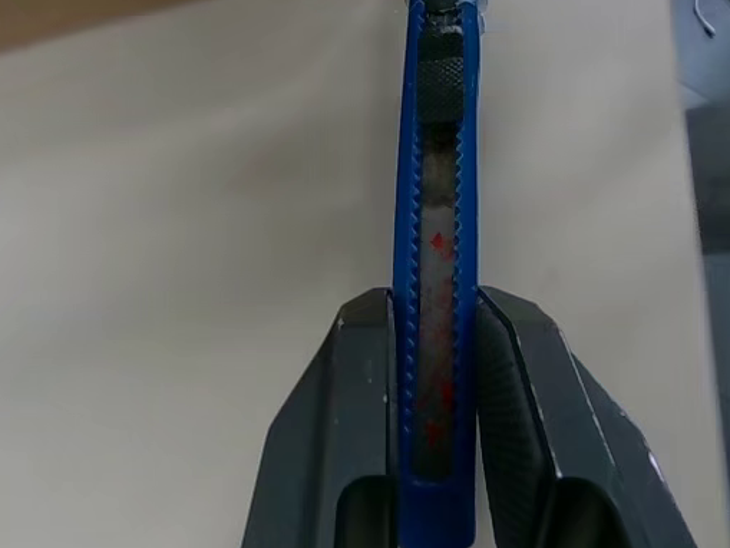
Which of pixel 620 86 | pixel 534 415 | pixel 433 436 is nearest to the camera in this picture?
pixel 534 415

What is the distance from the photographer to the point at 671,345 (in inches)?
4.23

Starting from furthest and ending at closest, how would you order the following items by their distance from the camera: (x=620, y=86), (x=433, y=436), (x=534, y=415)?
(x=620, y=86)
(x=433, y=436)
(x=534, y=415)

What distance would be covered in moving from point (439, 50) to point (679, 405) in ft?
0.268

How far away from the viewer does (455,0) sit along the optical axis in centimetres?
11.3

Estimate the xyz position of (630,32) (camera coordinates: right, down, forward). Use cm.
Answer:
(6.7, -6.1, 13.8)

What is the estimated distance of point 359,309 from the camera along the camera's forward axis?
3.31 inches

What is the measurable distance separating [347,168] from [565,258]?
0.051m

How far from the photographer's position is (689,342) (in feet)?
0.354

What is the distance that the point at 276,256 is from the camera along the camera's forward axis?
0.123 m

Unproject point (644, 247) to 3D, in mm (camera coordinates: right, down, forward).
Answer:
(59, -6, 116)

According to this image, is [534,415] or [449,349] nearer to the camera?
[534,415]

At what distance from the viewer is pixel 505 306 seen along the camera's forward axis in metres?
0.085

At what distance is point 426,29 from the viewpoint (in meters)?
0.112

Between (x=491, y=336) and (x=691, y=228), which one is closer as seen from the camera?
(x=491, y=336)

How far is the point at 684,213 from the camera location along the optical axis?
11.9cm

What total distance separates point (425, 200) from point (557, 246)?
33 millimetres

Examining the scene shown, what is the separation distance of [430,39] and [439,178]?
30 mm

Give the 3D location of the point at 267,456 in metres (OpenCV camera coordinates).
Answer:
(-0.011, 0.021, 0.064)

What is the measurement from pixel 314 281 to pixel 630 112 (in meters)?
0.083

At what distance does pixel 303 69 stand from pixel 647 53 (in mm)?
86

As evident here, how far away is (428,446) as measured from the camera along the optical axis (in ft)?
0.288

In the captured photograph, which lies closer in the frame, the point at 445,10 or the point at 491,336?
the point at 491,336
